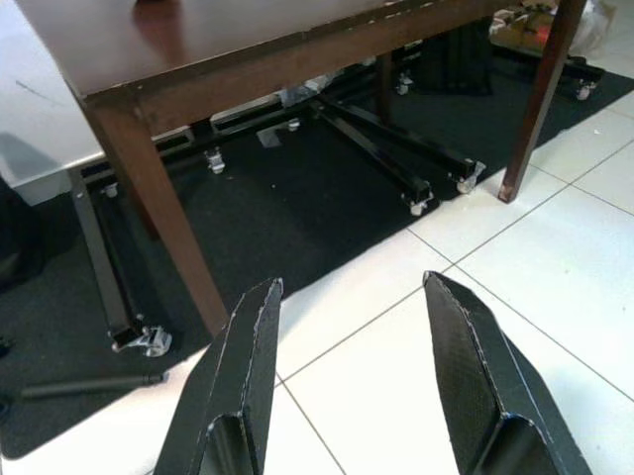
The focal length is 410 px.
> Can you tell how far the surface at (393,191) is from the camera?
~1269mm.
> At what distance from the camera does the surface at (440,226) appear?
~1162mm.
> If you stretched a string from the surface at (344,124) straight to the surface at (440,226), how long would it be?
~466mm.
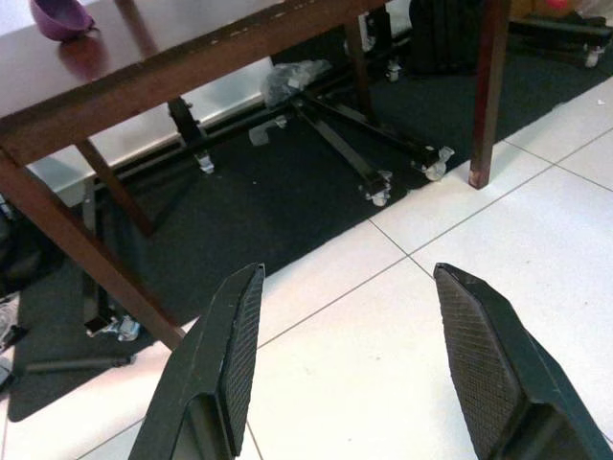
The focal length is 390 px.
> Can you tell how far the surface at (129,329) is from the camera?
~981mm.
> At what distance from the camera does the surface at (595,167) appear?
~1072mm.
> If you stretched a string from the surface at (527,155) straight to the surface at (278,432), how long would it be?
~1035mm.
